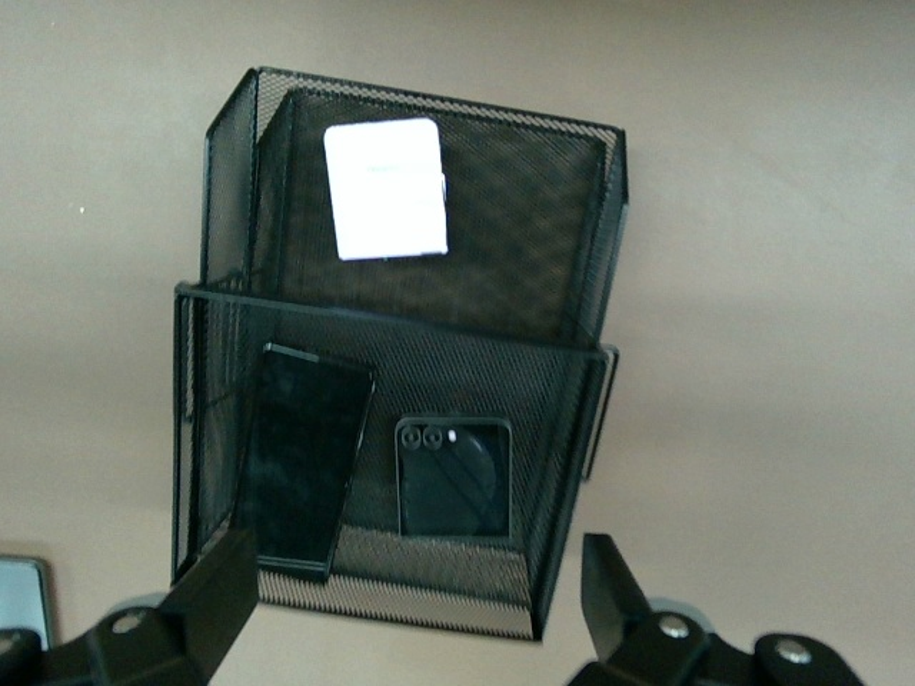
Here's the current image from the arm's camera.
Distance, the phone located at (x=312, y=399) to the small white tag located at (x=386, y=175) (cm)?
19.8
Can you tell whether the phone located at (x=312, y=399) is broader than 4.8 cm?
yes
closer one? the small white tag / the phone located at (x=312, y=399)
small white tag
